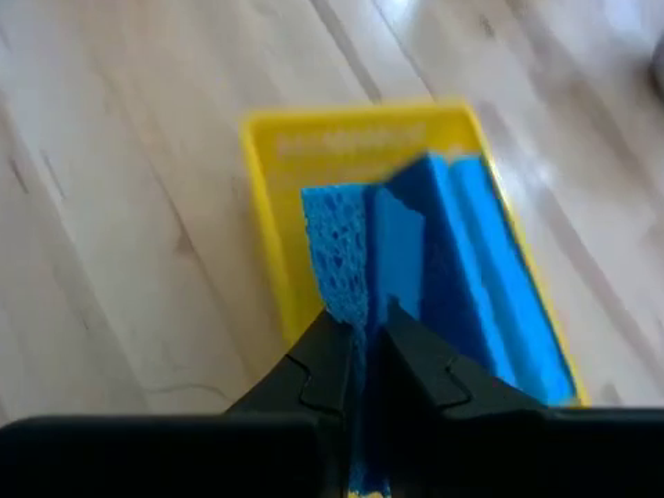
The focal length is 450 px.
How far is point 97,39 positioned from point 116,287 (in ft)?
0.42

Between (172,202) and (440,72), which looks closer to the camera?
(172,202)

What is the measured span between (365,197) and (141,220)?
0.15 m

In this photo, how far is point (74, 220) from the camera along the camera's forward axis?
0.642 feet

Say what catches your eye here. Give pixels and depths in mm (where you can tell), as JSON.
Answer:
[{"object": "yellow basket", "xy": [278, 208], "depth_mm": 226}, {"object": "blue sponge", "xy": [399, 256]}]

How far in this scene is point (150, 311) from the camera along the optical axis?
195mm

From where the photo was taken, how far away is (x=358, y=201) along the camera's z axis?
0.303ft

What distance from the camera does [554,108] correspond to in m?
0.33

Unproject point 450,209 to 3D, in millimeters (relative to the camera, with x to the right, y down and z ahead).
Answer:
(46, -15, 175)

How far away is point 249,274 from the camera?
0.704 ft

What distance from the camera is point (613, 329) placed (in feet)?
0.92

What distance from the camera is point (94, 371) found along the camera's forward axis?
0.18 meters

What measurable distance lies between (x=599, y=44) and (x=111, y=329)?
41.3cm

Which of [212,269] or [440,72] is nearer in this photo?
[212,269]

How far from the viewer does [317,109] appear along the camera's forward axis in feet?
0.84

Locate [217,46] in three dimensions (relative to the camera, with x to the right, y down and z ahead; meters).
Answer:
(-0.063, -0.112, 0.247)

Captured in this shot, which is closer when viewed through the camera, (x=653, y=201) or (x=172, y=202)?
(x=172, y=202)

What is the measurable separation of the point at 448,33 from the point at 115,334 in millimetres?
282
